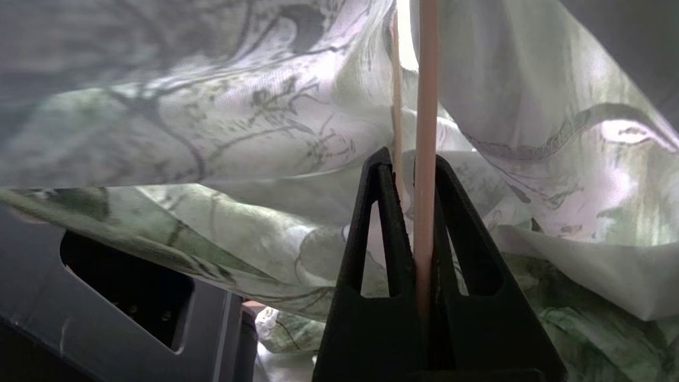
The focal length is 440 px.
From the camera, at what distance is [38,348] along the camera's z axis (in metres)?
0.220

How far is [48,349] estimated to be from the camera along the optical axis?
22.4 cm

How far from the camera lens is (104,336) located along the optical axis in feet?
0.857

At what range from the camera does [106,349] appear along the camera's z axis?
0.261m

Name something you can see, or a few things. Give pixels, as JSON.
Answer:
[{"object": "cream hanger", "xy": [425, 71]}, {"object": "shirt", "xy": [175, 90]}]

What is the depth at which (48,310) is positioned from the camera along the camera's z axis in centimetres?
22.6

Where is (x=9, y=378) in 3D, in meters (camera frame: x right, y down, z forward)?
(-0.162, 0.092, 0.226)

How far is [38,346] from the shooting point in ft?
0.722

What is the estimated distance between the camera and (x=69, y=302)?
0.239 m

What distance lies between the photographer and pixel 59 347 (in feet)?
0.750
